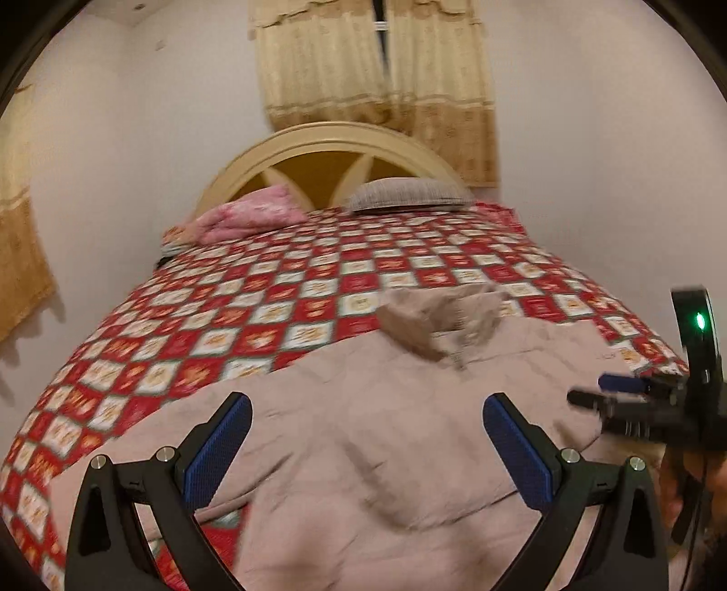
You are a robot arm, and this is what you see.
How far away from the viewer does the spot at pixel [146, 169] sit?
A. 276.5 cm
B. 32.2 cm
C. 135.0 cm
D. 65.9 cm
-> C. 135.0 cm
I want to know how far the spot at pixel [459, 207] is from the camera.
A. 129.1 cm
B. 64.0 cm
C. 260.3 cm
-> A. 129.1 cm
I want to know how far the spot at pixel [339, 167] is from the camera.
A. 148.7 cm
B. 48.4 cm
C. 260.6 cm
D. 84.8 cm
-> A. 148.7 cm
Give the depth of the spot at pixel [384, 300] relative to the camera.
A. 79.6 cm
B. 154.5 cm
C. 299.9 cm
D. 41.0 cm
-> D. 41.0 cm
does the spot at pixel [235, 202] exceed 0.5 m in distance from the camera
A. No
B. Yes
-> B. Yes
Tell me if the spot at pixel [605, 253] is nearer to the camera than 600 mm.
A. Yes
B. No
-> B. No
